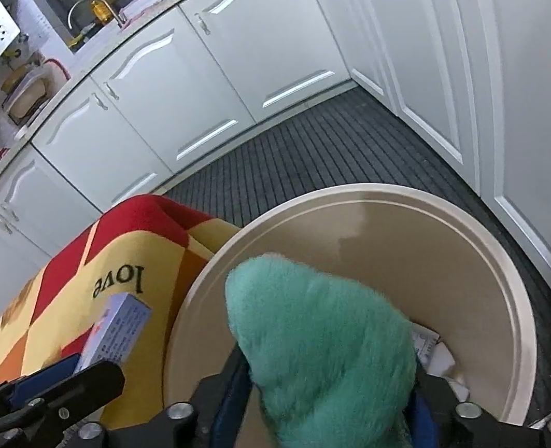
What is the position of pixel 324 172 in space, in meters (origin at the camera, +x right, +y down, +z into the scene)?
(0.156, -0.169, 1.024)

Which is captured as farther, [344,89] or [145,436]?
[344,89]

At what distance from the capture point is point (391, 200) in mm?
236

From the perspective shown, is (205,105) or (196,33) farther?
(205,105)

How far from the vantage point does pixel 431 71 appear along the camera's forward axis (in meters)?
0.568

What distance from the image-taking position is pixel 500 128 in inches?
16.45

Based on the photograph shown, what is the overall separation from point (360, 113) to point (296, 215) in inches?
40.52

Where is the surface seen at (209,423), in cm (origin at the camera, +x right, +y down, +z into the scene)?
(-1.9, 5.0, 6.9)

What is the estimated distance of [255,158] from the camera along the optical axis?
129.9 cm

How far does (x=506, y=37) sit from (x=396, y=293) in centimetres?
36.9

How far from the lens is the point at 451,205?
0.650 feet

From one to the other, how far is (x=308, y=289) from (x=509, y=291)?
13.5 centimetres

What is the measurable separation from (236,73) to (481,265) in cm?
126.9

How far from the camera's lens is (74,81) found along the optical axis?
106.5 cm

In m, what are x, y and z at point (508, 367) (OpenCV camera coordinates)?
(0.137, 0.082, 0.138)

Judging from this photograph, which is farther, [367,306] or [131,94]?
[131,94]

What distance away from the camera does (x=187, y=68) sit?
1.166 metres

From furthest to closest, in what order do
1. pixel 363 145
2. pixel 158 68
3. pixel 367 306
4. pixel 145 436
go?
pixel 158 68
pixel 363 145
pixel 367 306
pixel 145 436

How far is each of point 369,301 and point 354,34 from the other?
42.42 inches

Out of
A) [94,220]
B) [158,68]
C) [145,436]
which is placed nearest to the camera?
[145,436]

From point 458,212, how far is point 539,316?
44.4cm

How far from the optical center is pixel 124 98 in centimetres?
118.5

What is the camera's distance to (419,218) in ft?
0.732
